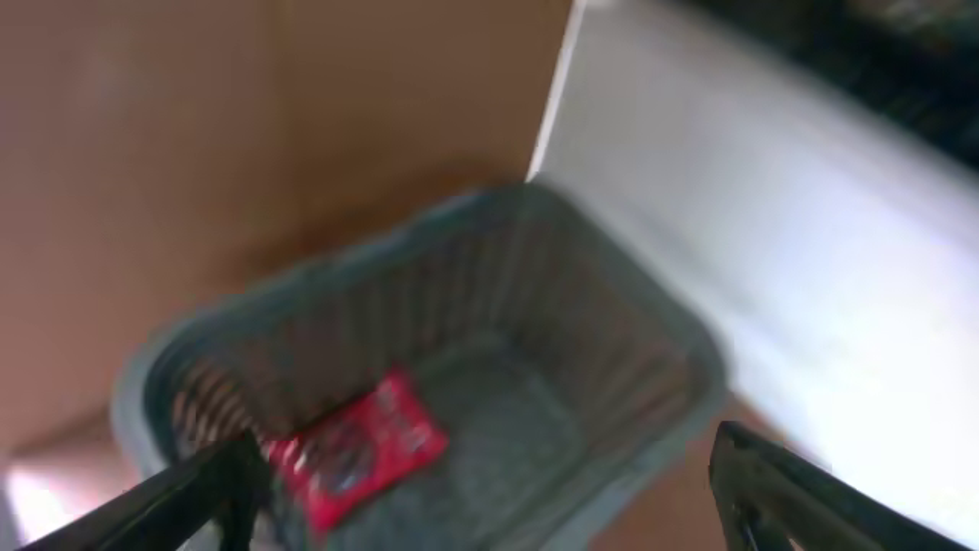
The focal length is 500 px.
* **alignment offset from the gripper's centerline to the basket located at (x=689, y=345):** right: 18.3 centimeters, then down: 18.6 centimeters
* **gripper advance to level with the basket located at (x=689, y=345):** 31.4 centimeters
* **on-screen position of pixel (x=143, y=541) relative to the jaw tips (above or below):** below
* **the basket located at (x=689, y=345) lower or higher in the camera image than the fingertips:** higher
